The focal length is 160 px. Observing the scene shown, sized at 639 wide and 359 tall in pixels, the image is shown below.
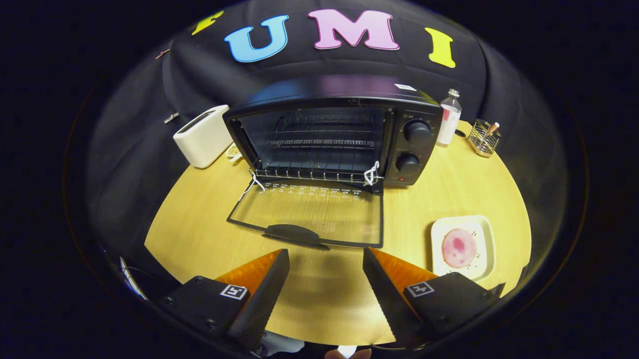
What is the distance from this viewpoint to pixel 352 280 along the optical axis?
203mm

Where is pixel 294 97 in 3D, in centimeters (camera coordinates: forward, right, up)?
(20.7, -3.6, 13.6)

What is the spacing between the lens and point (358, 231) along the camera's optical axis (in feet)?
0.859

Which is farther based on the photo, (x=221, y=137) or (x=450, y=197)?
(x=221, y=137)

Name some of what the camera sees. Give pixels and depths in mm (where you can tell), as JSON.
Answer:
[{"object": "white toaster", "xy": [202, 135], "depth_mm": 383}, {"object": "toaster oven", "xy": [330, 134]}, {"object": "cream plate", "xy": [463, 247]}]

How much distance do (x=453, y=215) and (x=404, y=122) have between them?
0.735 ft

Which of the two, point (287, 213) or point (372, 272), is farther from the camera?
point (287, 213)

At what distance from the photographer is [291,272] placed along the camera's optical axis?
0.229 m

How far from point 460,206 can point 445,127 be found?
0.876 ft

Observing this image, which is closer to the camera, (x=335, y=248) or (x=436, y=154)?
(x=335, y=248)

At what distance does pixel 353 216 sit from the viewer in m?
0.286

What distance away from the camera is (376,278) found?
97 millimetres

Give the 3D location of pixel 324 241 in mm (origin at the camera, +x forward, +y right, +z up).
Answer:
(257, 7, -119)

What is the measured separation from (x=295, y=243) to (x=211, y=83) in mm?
976

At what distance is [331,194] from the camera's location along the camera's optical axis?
325 mm

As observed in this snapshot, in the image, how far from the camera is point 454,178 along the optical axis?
289 mm

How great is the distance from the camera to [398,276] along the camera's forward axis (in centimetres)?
8.2

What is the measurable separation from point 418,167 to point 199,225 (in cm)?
49.1
